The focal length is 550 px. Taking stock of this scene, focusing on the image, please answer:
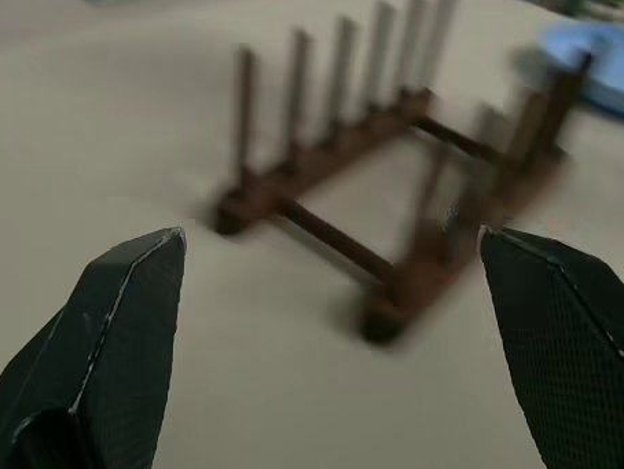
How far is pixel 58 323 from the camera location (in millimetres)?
67

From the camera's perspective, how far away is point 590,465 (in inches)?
2.86

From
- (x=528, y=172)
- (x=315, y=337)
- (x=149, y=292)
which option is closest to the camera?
(x=149, y=292)

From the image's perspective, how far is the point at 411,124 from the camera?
0.386 metres

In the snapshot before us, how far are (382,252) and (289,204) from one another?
0.180ft

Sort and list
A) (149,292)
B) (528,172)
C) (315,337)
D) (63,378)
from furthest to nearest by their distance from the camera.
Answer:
(528,172) > (315,337) > (149,292) > (63,378)

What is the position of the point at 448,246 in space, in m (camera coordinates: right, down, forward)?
(0.065, 0.006, 0.264)

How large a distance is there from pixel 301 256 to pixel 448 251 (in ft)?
0.233

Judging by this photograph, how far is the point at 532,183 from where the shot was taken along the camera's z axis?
32.3cm

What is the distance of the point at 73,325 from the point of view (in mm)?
66

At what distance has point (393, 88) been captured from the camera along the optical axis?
435 millimetres

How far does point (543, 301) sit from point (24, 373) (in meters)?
0.071

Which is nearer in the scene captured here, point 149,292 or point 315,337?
point 149,292

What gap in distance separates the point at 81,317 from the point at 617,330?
0.217 ft

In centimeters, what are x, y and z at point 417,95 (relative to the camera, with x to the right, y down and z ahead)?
(7.6, -10.1, 39.3)

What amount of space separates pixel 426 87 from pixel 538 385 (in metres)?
0.388

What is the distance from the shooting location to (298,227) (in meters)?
0.292

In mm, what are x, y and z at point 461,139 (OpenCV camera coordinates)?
(101, -65, 372)

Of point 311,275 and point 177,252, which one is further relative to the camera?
point 311,275

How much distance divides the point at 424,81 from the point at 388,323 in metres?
0.275

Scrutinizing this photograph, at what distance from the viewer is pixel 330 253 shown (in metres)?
0.280

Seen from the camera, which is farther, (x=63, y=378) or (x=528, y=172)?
(x=528, y=172)

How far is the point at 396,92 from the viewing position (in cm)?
39.2
